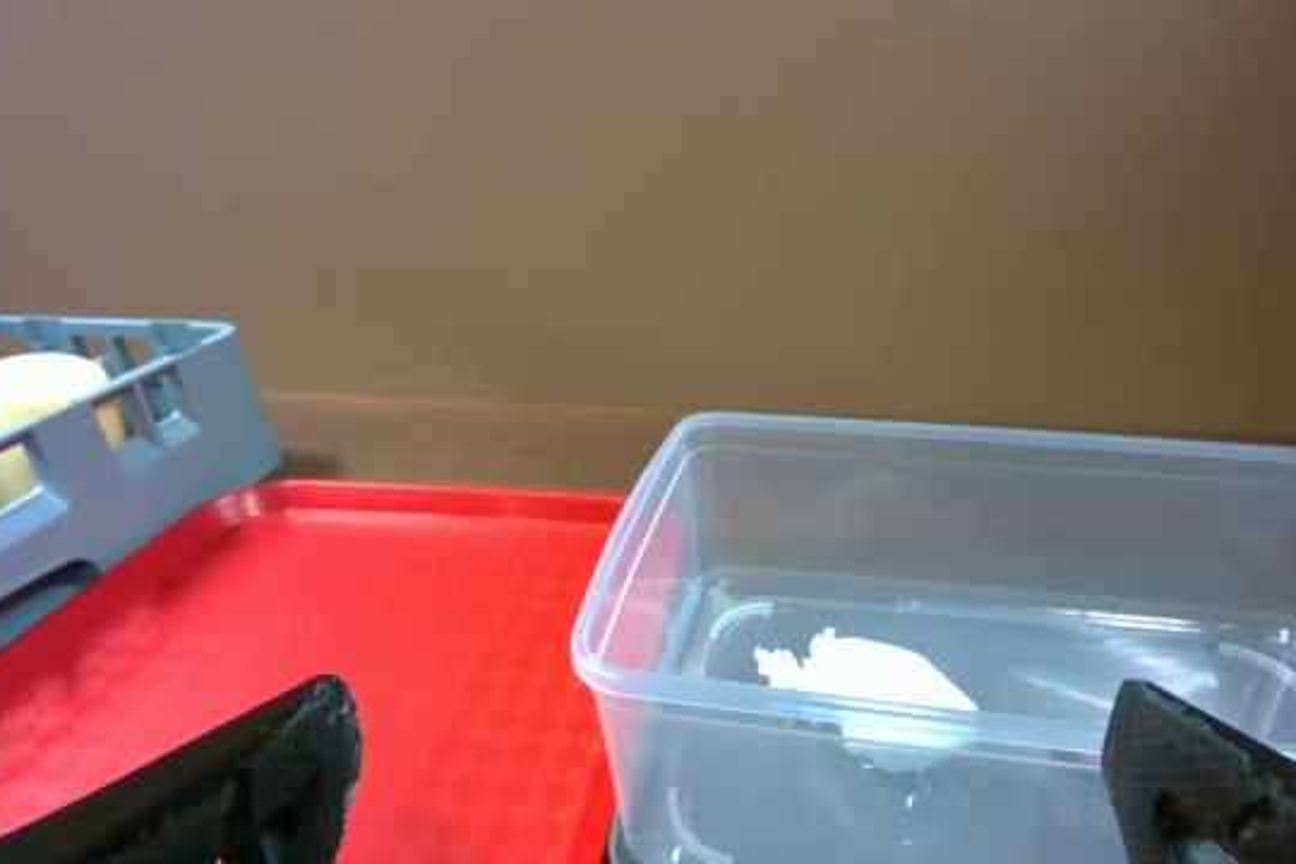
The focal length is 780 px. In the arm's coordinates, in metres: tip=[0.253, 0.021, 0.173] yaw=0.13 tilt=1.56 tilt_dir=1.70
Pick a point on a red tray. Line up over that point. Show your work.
Red tray: pixel (394, 586)
Going straight down, the gripper lands: below the picture
Gap right in the picture: about -0.181 m
Gap up in the picture: about 0.271 m
Picture right, in the arm's axes = (cos(yaw), sin(yaw)) = (cos(0.13), sin(0.13)) = (0.992, 0.130)
Picture up, in the arm's axes = (-sin(yaw), cos(yaw)) = (-0.130, 0.992)
Move = gap right * picture right + gap up * picture up = -0.181 * (0.992, 0.130) + 0.271 * (-0.130, 0.992) = (-0.215, 0.245) m
Target = tip + move = (0.253, 0.021) + (-0.215, 0.245) = (0.038, 0.266) m
Distance to move = sqrt((-0.215)^2 + 0.245^2) = 0.326 m
Lined up to begin with (within 0.02 m)? 0.326 >= 0.02, so no
